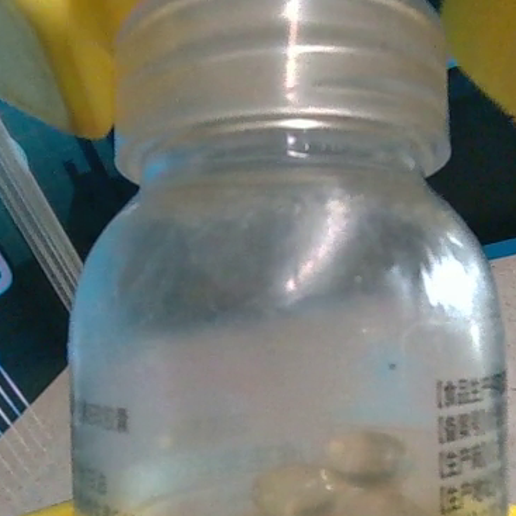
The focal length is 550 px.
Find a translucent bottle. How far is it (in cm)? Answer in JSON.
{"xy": [290, 380], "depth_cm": 5.2}
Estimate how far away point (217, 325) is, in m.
0.05
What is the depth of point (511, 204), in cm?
62.5
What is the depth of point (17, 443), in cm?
63.5
